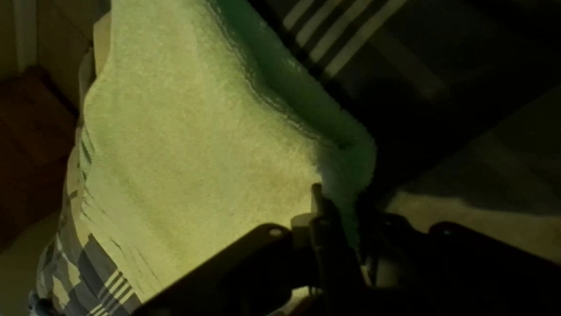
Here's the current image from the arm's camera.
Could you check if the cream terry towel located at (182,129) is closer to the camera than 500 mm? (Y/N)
Y
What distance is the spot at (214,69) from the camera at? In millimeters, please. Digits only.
172
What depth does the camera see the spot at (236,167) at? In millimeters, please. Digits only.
201
